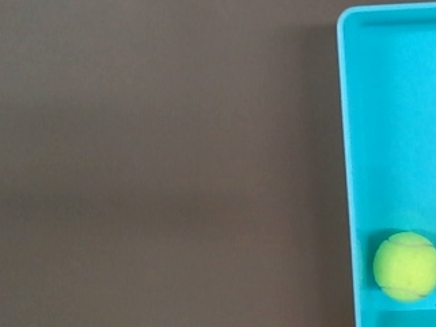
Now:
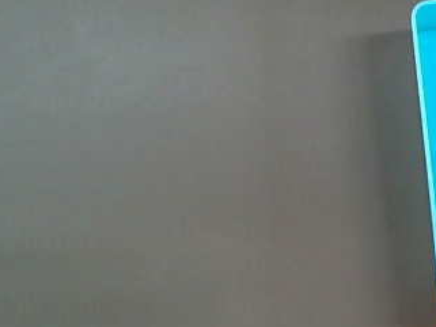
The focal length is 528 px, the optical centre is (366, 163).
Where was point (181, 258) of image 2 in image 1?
[88, 261]
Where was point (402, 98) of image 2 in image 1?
[338, 102]
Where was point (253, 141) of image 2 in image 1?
[166, 141]
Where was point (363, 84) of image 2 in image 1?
[293, 84]
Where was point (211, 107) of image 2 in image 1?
[117, 99]
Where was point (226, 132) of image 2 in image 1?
[135, 128]
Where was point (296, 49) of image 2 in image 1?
[216, 38]
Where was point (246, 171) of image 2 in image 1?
[159, 173]
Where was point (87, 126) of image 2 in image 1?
out of view
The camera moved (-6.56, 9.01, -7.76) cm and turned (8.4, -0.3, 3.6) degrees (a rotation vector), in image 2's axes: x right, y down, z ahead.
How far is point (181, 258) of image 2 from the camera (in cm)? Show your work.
Match in image 1: (88, 261)
Lens distortion: small
With the camera's turn undone = (88, 261) rotated by (-8.4, 0.3, -3.6) degrees = (89, 362)
Parallax in y = 362 - 258 = 104 px
Pixels from centre = 362 - 163 = 199 px
Depth = (focal length * move down - pixels from centre * move ahead) / parallax = (528 * 9.01 - 199 * (-7.76)) / 104 = (4757.28 - (-1544.24)) / 104 = 6301.52 / 104 = 60.6 cm
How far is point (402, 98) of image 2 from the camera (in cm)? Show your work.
Match in image 1: (338, 102)
Lens distortion: small
With the camera's turn undone = (338, 102) rotated by (-8.4, 0.3, -3.6) degrees = (340, 181)
Parallax in y = 181 - 98 = 83 px
Pixels from centre = 181 - 163 = 18 px
Depth = (focal length * move down - pixels from centre * move ahead) / parallax = (528 * 9.01 - 18 * (-7.76)) / 83 = (4757.28 - (-139.68)) / 83 = 4896.96 / 83 = 59.0 cm
